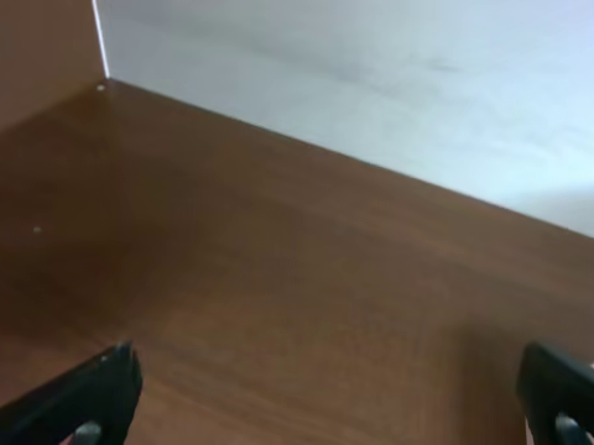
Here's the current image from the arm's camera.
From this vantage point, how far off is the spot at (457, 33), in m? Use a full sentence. The range from the camera to the spot at (457, 33) is 0.475 m.
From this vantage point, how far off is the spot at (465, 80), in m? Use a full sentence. The range from the camera to the spot at (465, 80) is 0.502 m.
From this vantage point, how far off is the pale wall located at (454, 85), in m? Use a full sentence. The range from the camera to the pale wall located at (454, 85) is 0.512 m.
